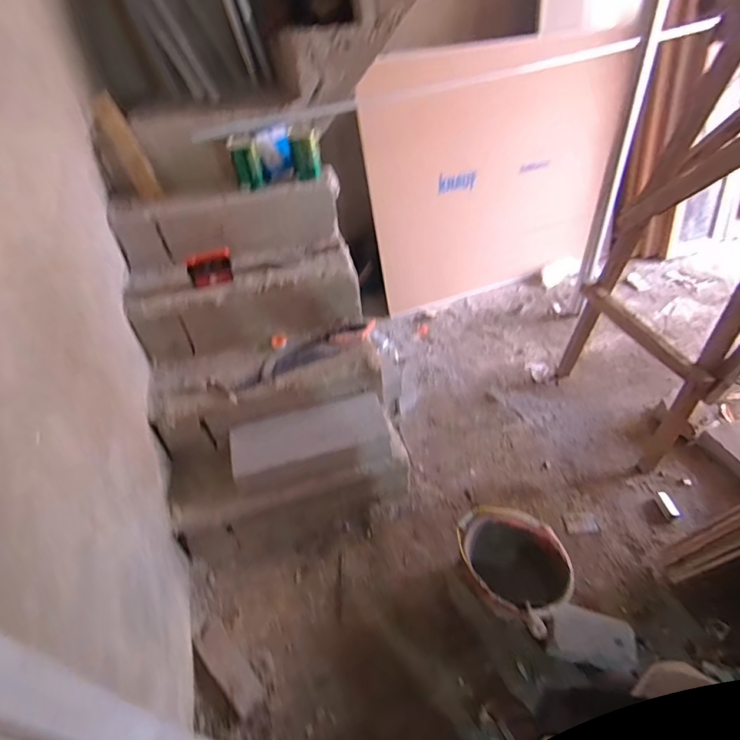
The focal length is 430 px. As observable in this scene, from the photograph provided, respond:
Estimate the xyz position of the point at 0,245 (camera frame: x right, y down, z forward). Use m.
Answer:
(-0.672, -0.226, 0.790)

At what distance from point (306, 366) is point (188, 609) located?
2.622 ft

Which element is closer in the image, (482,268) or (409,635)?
(409,635)

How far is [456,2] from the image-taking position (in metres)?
2.065

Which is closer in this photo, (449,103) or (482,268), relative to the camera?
(449,103)

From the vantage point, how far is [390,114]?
6.884ft

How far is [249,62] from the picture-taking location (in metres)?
2.019

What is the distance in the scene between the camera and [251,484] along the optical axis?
132.0cm

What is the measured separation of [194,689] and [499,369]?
166.5 centimetres

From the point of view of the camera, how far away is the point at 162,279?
4.989 feet

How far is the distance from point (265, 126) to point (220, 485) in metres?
1.260

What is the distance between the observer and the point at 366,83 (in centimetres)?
198.5

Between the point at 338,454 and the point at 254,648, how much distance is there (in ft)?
1.947

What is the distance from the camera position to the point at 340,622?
128.5 centimetres

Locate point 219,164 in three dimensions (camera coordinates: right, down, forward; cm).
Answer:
(-55.3, -75.4, 159.5)

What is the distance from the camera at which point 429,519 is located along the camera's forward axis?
1517 mm

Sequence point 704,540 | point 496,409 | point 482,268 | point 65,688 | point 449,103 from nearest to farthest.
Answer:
point 65,688 < point 704,540 < point 496,409 < point 449,103 < point 482,268

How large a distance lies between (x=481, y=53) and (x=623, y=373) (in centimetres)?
166.2

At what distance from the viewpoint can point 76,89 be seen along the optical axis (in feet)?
4.674

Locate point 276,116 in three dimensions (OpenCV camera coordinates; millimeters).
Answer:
(-334, -908, 1555)

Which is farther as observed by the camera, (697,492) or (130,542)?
(697,492)

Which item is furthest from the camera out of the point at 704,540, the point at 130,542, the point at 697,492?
the point at 697,492

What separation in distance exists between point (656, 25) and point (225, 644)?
269.0 cm
